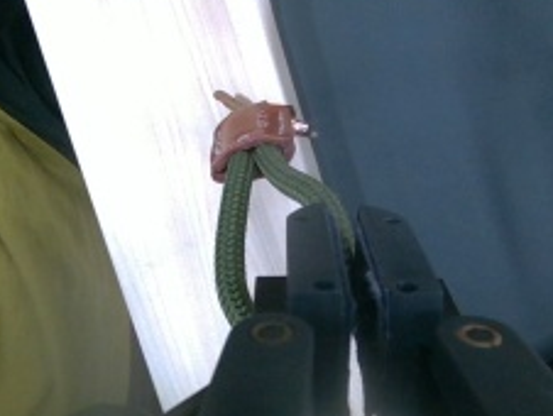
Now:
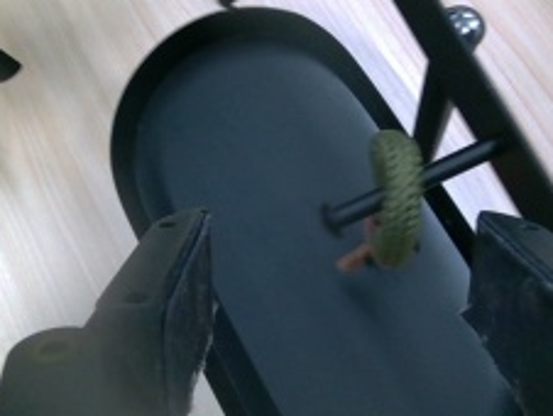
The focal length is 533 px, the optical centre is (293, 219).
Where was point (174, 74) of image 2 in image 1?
out of view
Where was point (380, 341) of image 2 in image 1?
[500, 213]
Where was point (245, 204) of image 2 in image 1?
[396, 37]
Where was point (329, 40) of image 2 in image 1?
out of view
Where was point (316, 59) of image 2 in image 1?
out of view
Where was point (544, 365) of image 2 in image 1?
on the gripper
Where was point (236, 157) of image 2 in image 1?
out of view
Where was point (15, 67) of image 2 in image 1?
out of view
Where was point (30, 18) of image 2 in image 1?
out of view
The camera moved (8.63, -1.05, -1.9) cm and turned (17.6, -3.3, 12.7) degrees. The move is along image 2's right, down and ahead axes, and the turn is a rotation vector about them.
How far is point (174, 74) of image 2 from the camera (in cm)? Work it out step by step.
Match in image 1: out of view, so can't triangulate
Depth by eye ≈ 33.2 cm
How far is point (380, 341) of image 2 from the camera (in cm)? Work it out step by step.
Match in image 1: (500, 213)
Lens distortion: small
With the camera's turn undone = (500, 213) rotated by (-17.6, 3.3, -12.7) degrees = (555, 329)
Parallax in x = 555 − 380 = 175 px
Pixels from centre = 555 − 293 = 262 px
Depth = (focal length × move right − pixels from centre × move ahead) / parallax = (533 × 8.63 − 262 × (-1.9)) / 175 = (4599.79 − (-497.8)) / 175 = 5097.59 / 175 = 29.1 cm
